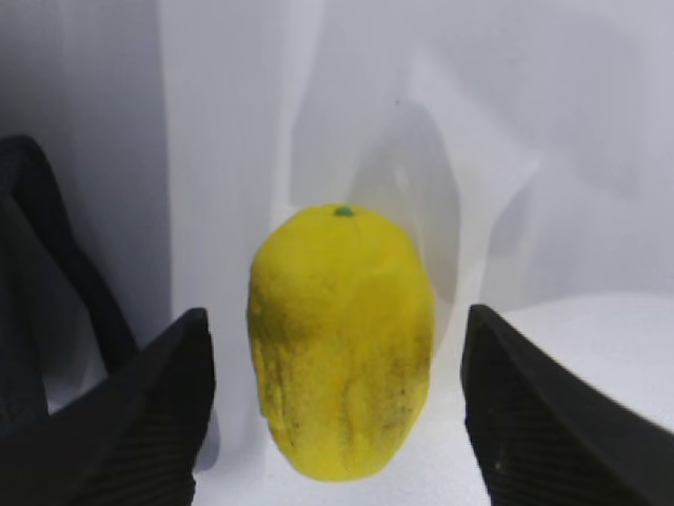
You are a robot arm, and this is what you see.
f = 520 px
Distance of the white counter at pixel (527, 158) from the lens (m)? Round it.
0.12 metres or so.
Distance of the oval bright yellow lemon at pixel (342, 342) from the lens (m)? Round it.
0.12 metres or so.
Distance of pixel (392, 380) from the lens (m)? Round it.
0.12 metres or so.
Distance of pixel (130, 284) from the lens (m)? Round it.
0.20 metres or so.
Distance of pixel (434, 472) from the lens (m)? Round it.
0.16 metres or so.
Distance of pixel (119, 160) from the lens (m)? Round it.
0.19 metres or so.
